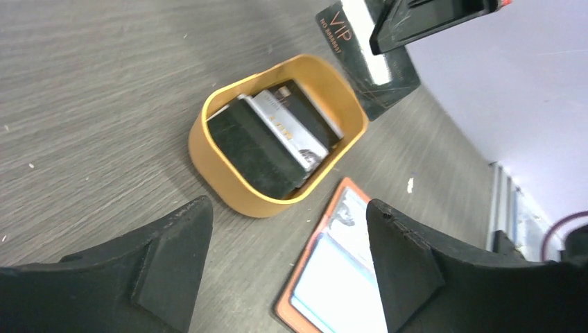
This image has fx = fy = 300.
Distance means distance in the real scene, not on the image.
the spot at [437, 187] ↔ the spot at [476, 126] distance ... 10.4 in
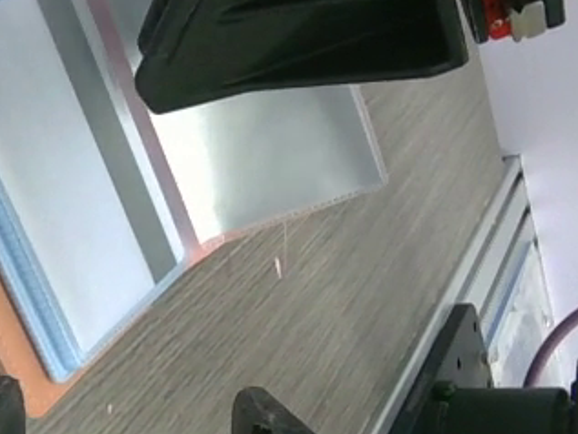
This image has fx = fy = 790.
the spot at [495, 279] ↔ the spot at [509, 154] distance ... 5.2 in
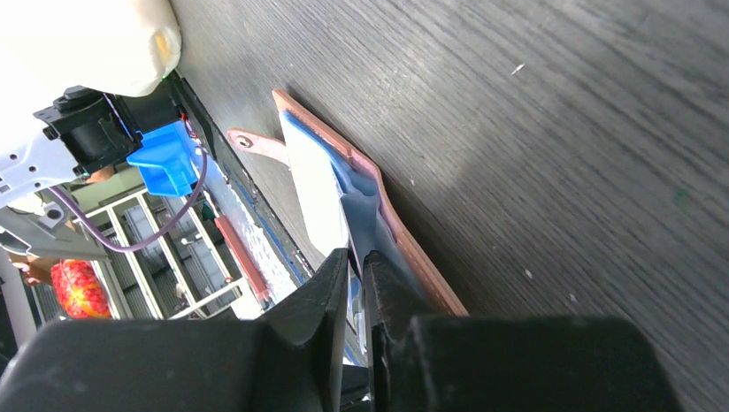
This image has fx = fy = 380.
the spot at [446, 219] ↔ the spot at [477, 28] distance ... 2.3 in
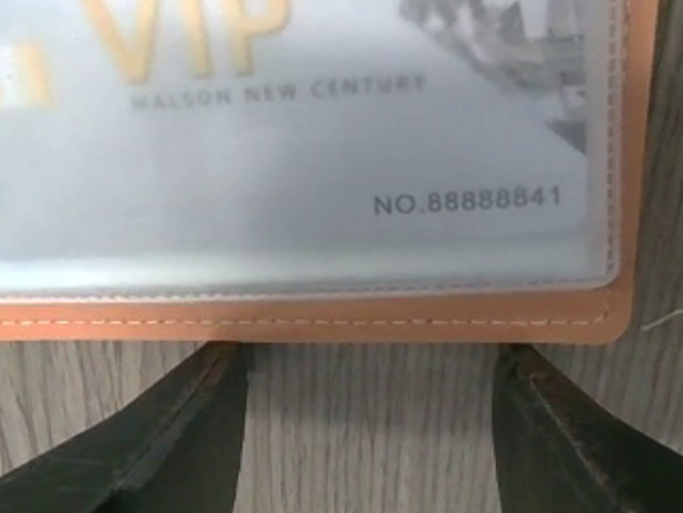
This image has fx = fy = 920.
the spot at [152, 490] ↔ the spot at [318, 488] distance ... 3.2 in
